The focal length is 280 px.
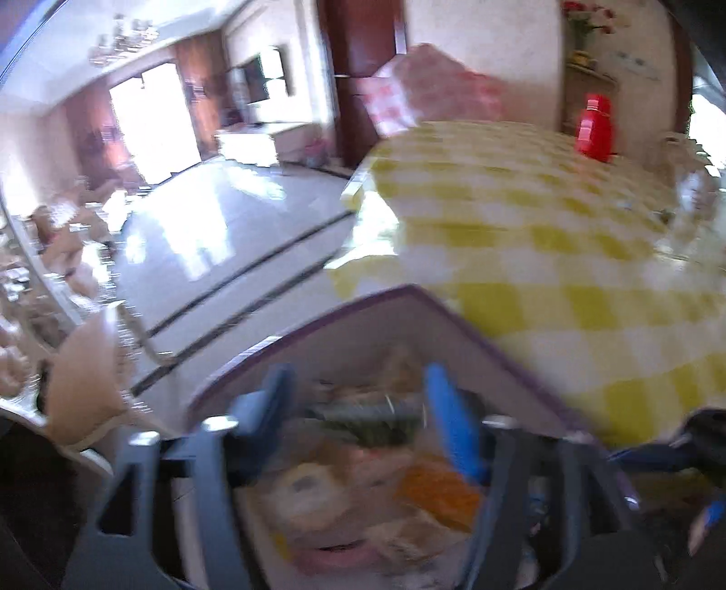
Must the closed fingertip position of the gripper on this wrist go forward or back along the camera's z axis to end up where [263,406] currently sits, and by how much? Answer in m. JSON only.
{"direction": "back", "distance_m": 0.049}

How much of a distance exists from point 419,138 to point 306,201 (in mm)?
1760

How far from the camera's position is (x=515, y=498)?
4.3 cm

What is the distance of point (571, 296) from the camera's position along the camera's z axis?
0.220 m

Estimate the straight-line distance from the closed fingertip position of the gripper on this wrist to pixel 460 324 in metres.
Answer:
0.137

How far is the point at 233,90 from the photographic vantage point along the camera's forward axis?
335.3 cm

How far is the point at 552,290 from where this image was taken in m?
0.227

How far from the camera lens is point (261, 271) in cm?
161.2

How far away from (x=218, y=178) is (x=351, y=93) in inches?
82.69

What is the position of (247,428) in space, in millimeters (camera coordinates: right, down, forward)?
(-33, 38, 71)

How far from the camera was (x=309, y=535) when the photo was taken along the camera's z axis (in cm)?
17.6

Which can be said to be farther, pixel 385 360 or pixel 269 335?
pixel 269 335

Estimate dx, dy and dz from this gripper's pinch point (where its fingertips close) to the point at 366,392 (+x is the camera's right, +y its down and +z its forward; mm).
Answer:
(4, 56, 128)

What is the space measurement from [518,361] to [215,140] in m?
5.371

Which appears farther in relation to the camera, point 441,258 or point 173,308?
point 173,308

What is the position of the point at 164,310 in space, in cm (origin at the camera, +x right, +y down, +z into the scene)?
(-125.5, 7.7, 145.0)

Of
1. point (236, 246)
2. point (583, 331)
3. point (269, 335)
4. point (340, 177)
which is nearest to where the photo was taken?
point (583, 331)

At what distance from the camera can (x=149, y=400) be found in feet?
3.290

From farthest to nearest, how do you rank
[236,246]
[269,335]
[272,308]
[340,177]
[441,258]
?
[340,177] → [236,246] → [272,308] → [269,335] → [441,258]

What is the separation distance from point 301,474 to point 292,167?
10.758ft

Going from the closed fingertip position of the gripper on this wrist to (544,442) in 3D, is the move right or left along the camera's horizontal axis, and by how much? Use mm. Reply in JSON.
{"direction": "right", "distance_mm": 54}

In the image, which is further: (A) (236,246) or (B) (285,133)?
(B) (285,133)

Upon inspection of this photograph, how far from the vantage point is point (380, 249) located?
319 mm

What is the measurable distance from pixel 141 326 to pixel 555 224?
1438 millimetres

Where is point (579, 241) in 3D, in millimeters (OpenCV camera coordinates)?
(288, -75, 282)

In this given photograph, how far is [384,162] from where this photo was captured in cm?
49.0

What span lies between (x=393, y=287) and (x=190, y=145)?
204.09 inches
